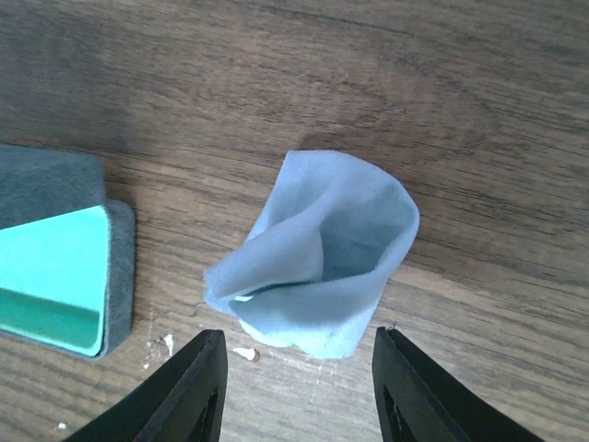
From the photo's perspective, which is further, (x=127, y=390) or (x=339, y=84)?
(x=127, y=390)

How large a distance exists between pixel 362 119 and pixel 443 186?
0.117 ft

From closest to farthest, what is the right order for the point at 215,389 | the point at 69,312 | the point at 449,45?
the point at 215,389, the point at 449,45, the point at 69,312

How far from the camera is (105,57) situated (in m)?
0.146

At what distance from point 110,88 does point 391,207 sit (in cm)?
12.4

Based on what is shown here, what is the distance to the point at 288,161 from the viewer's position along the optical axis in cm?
11.8

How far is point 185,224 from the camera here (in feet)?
0.485

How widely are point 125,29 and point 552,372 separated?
20.1 centimetres

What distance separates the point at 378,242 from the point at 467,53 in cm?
6.6

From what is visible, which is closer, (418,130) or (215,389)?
(215,389)

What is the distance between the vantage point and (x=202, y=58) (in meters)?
0.136

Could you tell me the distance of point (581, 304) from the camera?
115 millimetres

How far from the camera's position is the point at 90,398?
17.5cm

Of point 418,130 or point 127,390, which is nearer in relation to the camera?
point 418,130

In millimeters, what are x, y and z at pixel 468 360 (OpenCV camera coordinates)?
(62, 49, 126)

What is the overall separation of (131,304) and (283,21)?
0.130 m

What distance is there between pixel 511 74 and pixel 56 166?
0.144 meters

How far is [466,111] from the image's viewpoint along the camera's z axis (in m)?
0.115

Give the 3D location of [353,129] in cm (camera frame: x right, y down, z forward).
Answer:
(2.1, -3.2, 12.5)

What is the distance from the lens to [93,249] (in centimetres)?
15.9

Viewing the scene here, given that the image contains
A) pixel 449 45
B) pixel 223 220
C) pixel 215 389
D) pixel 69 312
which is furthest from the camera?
pixel 69 312

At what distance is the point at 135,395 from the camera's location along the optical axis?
6.1cm

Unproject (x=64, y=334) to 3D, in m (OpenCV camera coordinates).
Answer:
(-0.101, 0.050, 0.155)
